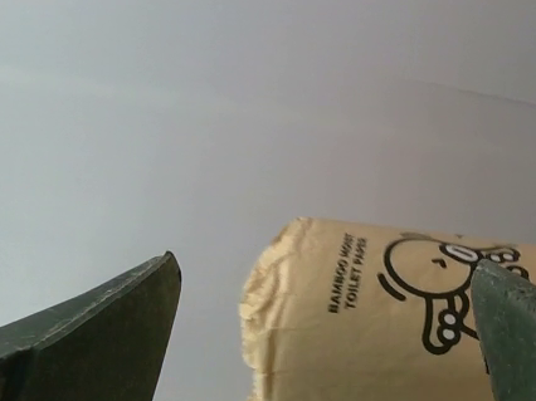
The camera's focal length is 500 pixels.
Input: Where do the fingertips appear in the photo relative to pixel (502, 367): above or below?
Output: above
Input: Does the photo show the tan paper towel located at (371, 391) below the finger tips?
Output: yes
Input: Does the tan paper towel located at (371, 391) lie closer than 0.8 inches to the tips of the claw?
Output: no
